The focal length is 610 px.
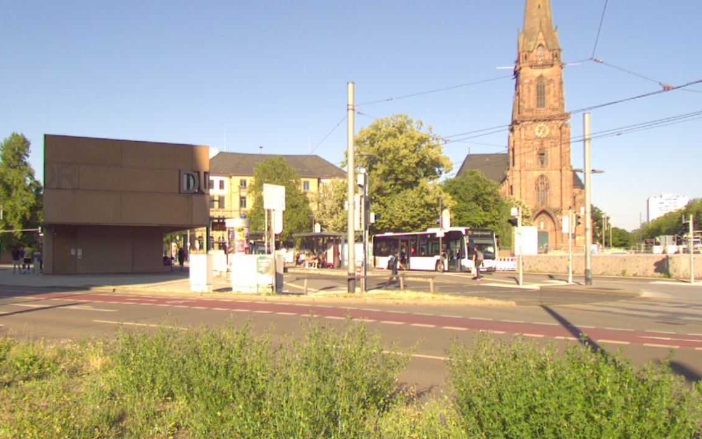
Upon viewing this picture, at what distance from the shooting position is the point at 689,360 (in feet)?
29.0

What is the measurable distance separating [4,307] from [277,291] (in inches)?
317

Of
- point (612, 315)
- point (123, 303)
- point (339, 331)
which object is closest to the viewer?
point (339, 331)

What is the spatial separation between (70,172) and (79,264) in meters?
6.12

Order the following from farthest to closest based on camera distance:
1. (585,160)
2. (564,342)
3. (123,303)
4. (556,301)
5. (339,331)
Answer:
(585,160), (556,301), (123,303), (339,331), (564,342)

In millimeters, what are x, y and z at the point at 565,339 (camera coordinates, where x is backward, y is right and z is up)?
(-10842, 3672, -2009)

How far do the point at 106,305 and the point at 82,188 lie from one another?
1810 cm

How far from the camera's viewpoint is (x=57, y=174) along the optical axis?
106ft

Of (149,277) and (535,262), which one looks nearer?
(149,277)

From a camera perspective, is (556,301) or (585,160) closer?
(556,301)

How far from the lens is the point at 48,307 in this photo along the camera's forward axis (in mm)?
16510

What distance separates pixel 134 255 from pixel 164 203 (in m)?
5.07

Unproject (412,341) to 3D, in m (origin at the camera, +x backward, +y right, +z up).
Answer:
(-10.64, 1.03, -2.04)

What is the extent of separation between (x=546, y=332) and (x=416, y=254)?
32.2m

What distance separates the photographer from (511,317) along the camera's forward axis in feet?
46.7

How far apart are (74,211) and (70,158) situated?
282 cm

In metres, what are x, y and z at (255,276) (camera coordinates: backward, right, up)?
(-20.51, -3.24, -1.87)

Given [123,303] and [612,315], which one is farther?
[123,303]

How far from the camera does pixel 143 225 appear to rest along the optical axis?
34.3 metres

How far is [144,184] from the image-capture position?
34444mm

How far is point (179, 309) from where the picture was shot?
15737mm

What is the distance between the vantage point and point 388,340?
10469mm

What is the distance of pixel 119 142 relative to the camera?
3397 centimetres
